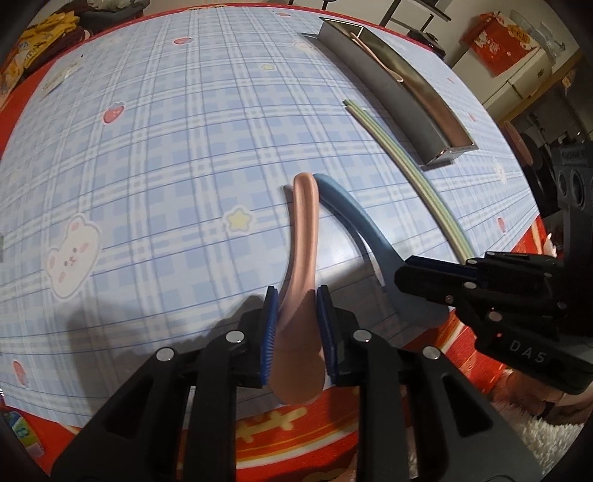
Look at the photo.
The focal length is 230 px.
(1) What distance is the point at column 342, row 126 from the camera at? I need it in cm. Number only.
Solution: 19.7
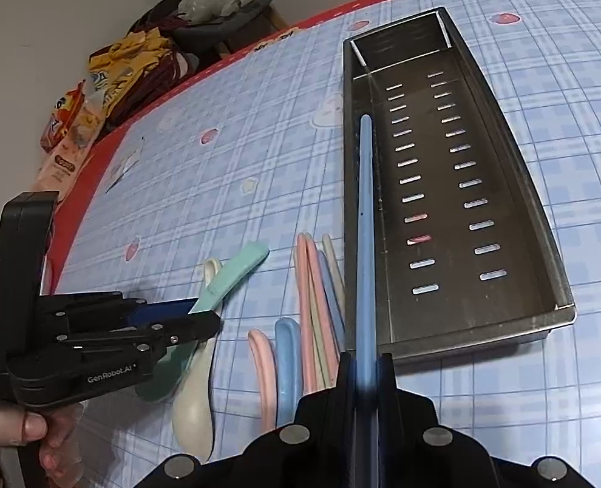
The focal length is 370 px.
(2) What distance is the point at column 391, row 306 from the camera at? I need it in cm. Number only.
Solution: 19.6
